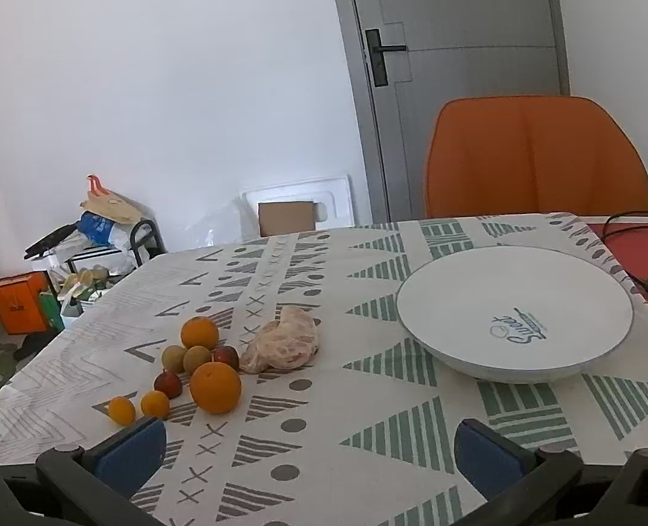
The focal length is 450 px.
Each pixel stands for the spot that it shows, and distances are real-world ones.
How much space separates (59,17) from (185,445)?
2.24 meters

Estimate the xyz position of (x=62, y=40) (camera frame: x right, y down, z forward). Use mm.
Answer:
(-1227, -1113, 1721)

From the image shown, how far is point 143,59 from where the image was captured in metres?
1.75

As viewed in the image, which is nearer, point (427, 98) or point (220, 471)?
point (220, 471)

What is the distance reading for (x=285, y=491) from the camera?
0.26m

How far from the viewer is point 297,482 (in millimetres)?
263

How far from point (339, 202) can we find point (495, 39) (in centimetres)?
94.8

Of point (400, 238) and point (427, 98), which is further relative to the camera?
point (427, 98)

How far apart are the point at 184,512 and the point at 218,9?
6.147 feet

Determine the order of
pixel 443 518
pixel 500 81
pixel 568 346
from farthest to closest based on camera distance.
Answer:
pixel 500 81, pixel 568 346, pixel 443 518

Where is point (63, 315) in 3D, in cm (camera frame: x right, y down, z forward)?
(-114.6, 20.6, 175.2)

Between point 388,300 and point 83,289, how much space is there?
1817 millimetres

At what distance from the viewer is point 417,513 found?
0.742ft

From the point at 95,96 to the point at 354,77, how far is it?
118.7 centimetres

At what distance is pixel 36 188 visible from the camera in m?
2.05

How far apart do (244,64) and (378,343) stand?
1.64 metres

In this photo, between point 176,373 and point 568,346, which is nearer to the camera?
point 568,346

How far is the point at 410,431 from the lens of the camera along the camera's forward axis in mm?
289

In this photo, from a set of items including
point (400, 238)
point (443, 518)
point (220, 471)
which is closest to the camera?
point (443, 518)

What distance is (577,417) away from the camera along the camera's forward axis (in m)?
0.27

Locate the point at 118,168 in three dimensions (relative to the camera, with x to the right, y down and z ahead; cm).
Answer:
(-96.8, -46.9, 196.8)

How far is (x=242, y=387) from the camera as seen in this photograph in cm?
36.7

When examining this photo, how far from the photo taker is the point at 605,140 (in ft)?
2.50
